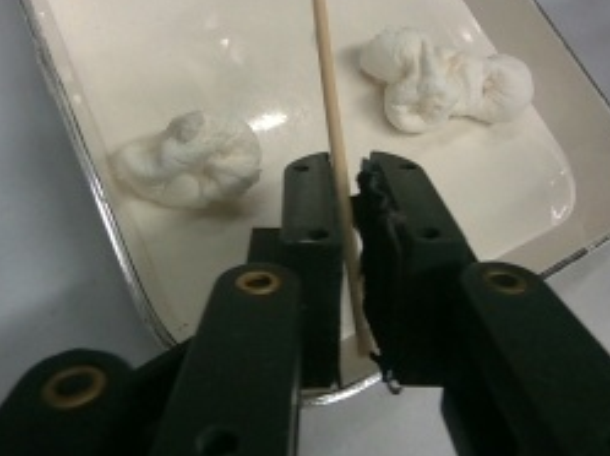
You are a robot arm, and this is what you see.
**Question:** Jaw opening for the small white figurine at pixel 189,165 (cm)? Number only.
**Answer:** 2.7

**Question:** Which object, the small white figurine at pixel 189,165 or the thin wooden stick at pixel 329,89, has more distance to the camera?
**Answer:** thin wooden stick

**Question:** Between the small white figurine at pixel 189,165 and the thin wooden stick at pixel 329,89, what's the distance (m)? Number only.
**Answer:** 0.053

